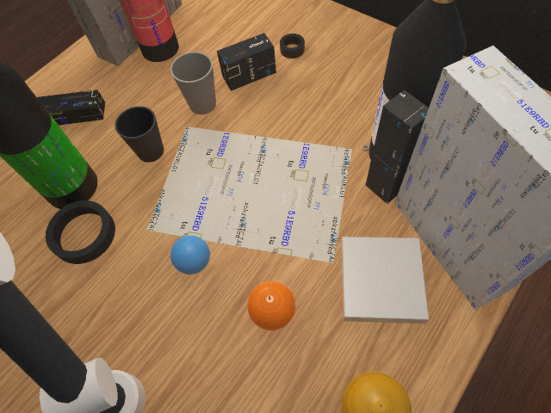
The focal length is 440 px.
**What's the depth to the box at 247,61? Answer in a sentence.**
Measured from the camera, the box at 247,61 is 0.787m away.

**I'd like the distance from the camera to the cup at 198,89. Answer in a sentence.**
Measured from the camera, the cup at 198,89 is 0.738m away.

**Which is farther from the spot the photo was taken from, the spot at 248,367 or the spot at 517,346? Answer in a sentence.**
Of the spot at 248,367 and the spot at 517,346, the camera is farther from the spot at 517,346.

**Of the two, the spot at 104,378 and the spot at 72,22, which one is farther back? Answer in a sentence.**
Ranking the spot at 104,378 and the spot at 72,22 by depth, the farther comes out as the spot at 72,22.

